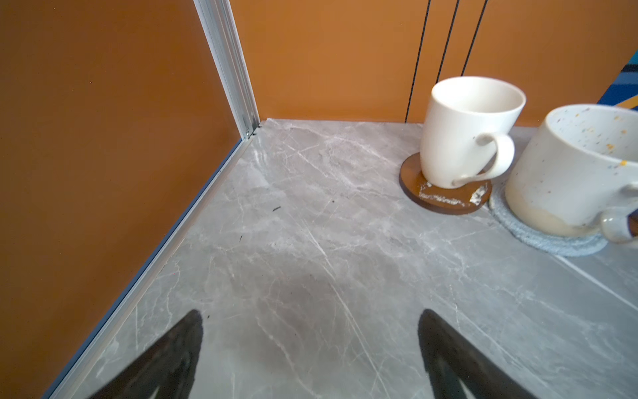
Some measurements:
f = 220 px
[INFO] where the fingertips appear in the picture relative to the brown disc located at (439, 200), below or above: below
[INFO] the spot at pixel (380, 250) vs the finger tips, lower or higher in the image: higher
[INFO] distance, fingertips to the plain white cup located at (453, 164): 9 inches
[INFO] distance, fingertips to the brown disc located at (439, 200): 10 inches
